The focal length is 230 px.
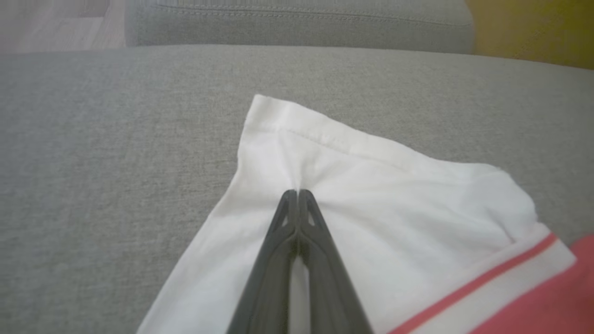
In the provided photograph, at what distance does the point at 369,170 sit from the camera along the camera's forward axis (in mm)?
116

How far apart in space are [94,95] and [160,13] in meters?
0.197

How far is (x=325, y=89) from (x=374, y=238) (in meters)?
0.102

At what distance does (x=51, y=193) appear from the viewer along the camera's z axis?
9.4cm

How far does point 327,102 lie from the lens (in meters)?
0.142

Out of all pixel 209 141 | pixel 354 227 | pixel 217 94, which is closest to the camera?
pixel 354 227

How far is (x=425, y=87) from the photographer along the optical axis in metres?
0.164

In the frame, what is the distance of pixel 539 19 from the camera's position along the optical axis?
13.15 inches

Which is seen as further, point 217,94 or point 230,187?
point 217,94

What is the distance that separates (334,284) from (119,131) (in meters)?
0.126

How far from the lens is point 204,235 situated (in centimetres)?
9.2

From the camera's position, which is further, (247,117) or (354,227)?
(247,117)

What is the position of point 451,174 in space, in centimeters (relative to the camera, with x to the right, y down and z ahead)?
(8.2, -0.1, 11.8)

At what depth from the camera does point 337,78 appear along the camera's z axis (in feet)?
0.520

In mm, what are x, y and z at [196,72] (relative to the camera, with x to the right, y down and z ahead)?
(-66, -69, 147)

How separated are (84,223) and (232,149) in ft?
0.225

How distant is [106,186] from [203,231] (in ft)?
0.163

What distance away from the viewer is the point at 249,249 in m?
0.088

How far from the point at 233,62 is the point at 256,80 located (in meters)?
0.027

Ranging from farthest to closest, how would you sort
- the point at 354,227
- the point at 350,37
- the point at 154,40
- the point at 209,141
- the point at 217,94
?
the point at 350,37 > the point at 154,40 > the point at 217,94 > the point at 209,141 > the point at 354,227

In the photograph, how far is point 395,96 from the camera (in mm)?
153

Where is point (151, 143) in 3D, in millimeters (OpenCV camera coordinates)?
(-73, -17, 112)

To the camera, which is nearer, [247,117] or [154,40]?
[247,117]
